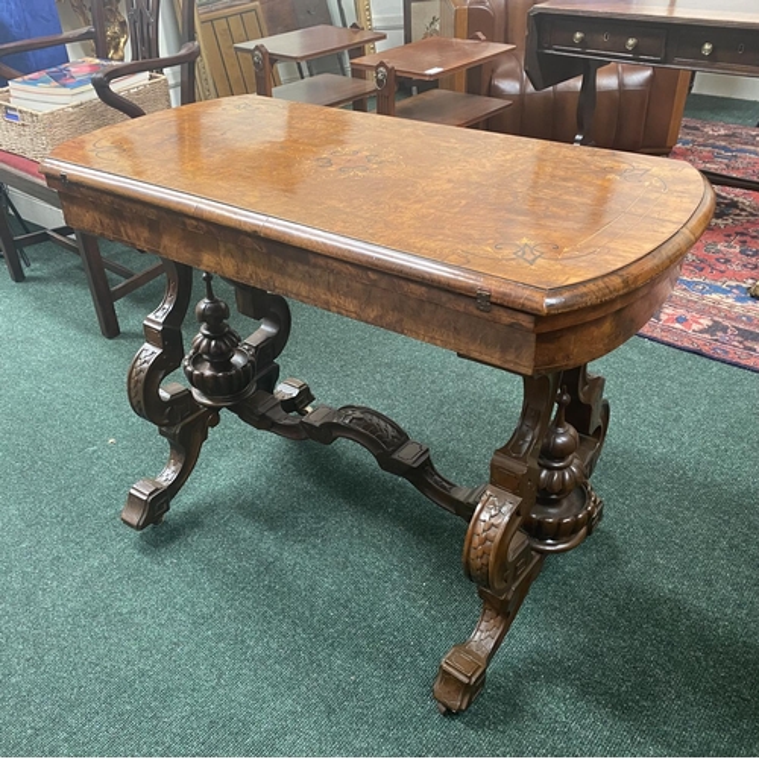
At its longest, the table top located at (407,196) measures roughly 0.88 meters.
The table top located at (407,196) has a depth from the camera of 1.59 meters.
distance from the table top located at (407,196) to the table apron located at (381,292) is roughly 0.17 meters
